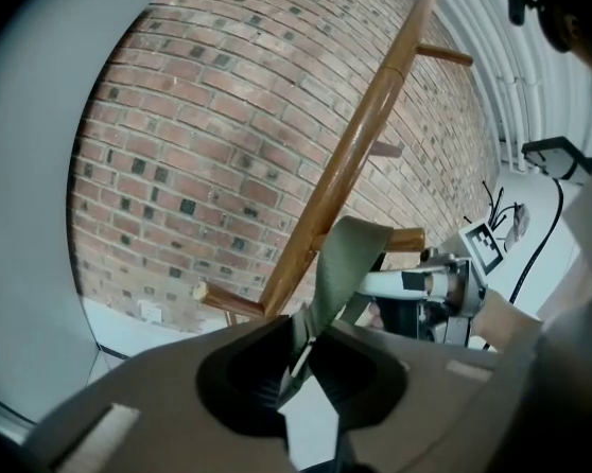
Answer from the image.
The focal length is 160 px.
30 cm — is the spot at (317,140) closer than that to the camera? (yes/no) No
Give the pixel coordinates of any pole. (353,152)
